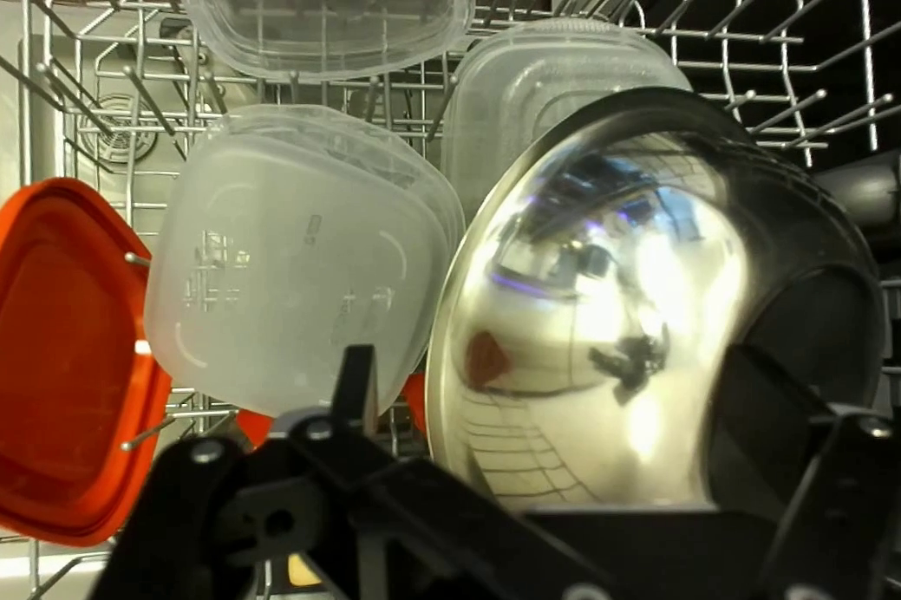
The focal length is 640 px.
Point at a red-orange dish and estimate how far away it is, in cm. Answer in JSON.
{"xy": [50, 387], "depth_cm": 30.9}
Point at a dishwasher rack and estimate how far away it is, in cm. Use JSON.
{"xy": [801, 120], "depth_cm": 46.0}
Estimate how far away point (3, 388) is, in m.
0.271
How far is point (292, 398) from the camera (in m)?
0.335
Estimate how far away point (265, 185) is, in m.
0.295
